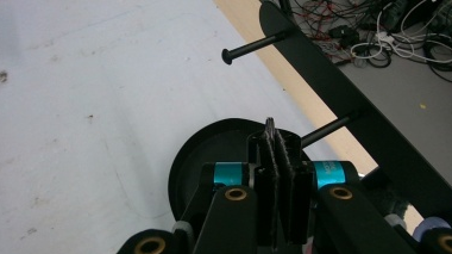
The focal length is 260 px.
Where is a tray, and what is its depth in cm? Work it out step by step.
Location: (187, 161)
Edges: (167, 193), (249, 120)
Size in pixels = sqrt((249 - 167)**2 + (193 - 120)**2) = 110 px
True size ~ 12.4 cm
Distance = focal length * true size / size in pixels = 260 * 12.4 / 110 = 29.3 cm
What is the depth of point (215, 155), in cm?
31.9
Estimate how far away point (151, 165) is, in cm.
31.4
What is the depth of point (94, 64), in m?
0.380
